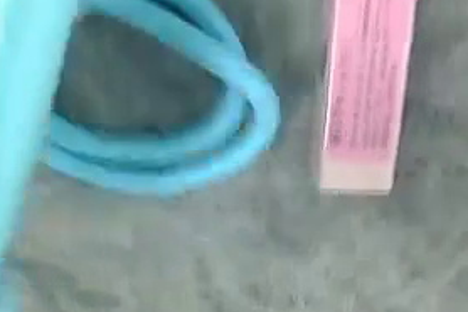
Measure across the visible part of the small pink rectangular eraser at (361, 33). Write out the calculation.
Physical size ≈ 1.7 cm
Edges: (329, 30), (411, 39)
Size in the image = √((411 − 329)² + (39 − 30)²) = 82 px
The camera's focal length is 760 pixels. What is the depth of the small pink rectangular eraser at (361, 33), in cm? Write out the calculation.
Distance from the camera = focal length × physical size ÷ size in the image = 760 × 1.7 ÷ 82 = 15.8 cm
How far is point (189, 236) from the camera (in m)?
0.179
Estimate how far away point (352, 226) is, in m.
0.179
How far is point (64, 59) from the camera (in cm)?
16.8
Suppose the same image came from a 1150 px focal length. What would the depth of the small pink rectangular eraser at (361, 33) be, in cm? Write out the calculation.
Distance from the camera = focal length × physical size ÷ size in the image = 1150 × 1.7 ÷ 82 = 23.8 cm
